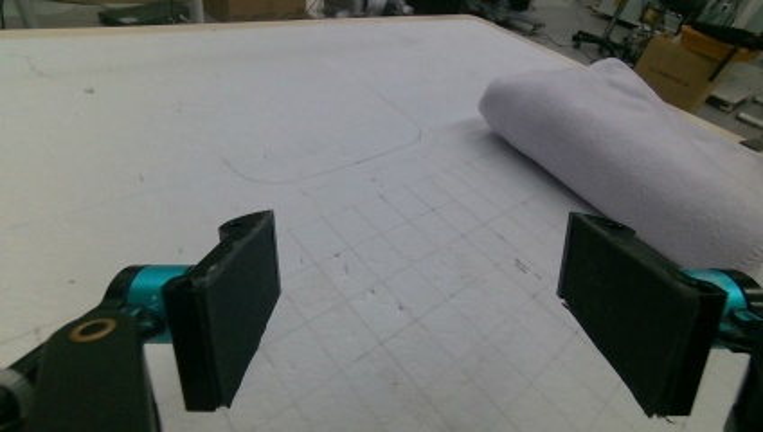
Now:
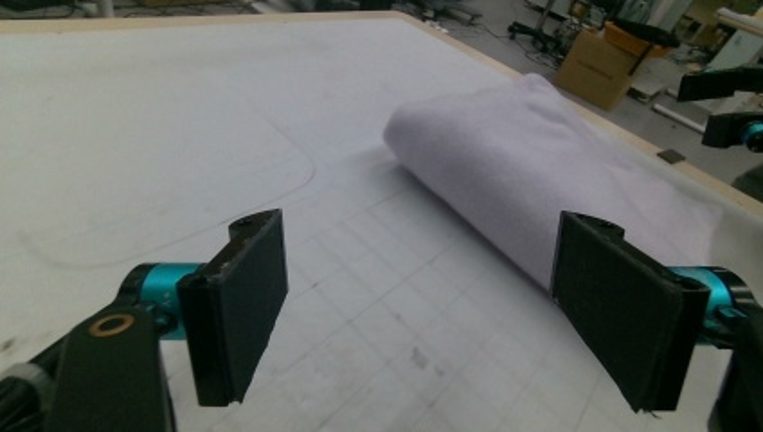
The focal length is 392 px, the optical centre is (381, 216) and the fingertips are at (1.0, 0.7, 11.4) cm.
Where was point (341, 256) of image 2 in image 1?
[450, 192]
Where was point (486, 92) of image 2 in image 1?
[568, 72]
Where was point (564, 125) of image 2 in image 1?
[643, 100]
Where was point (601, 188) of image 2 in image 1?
[682, 148]
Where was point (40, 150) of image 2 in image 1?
[221, 108]
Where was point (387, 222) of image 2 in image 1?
[485, 172]
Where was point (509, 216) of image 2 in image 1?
[594, 165]
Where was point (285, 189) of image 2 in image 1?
[400, 144]
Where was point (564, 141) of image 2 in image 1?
[644, 113]
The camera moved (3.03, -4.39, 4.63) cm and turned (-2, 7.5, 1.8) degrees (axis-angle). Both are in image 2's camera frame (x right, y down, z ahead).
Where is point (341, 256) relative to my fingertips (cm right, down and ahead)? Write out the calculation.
In image 1: (450, 192)
Lens distortion: small
With the camera's turn undone = (450, 192) rotated by (2, -7.5, -1.8) degrees = (397, 177)
Disparity in y = 177 - 256 = -79 px
Pixels from centre = 177 - 216 = -39 px
Depth = (focal length * move down - pixels from centre * move ahead) / disparity = (392 * (-4.39) - (-39) * 4.63) / (-79) = (-1720.88 - (-180.57)) / (-79) = -1540.31 / (-79) = 19.5 cm
Right of the camera = (x - centre x) * depth / focal length = (341 - 381) * 19.5 / 392 = -2.0 cm
Down from the camera = (y - centre y) * depth / focal length = (256 - 216) * 19.5 / 392 = 2.0 cm
From the fingertips = (right, down, depth) - fingertips = (-2.0, 2.0, 19.5) - (1.0, 0.7, 11.4) = (-3.0, 1.3, 8.1) cm
Is that point where the fingertips would close? no
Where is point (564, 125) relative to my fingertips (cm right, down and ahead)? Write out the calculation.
In image 1: (643, 100)
Lens distortion: small
With the camera's turn undone = (643, 100) rotated by (2, -7.5, -1.8) degrees = (573, 87)
Disparity in y = 87 - 125 = -38 px
Pixels from centre = 87 - 216 = -129 px
Depth = (focal length * move down - pixels from centre * move ahead) / disparity = (392 * (-4.39) - (-129) * 4.63) / (-38) = (-1720.88 - (-597.27)) / (-38) = -1123.61 / (-38) = 29.6 cm
Right of the camera = (x - centre x) * depth / focal length = (564 - 381) * 29.6 / 392 = 13.8 cm
Down from the camera = (y - centre y) * depth / focal length = (125 - 216) * 29.6 / 392 = -6.9 cm
From the fingertips = (right, down, depth) - fingertips = (13.8, -6.9, 29.6) - (1.0, 0.7, 11.4) = (12.8, -7.6, 18.2) cm
Is that point where the fingertips would close? no
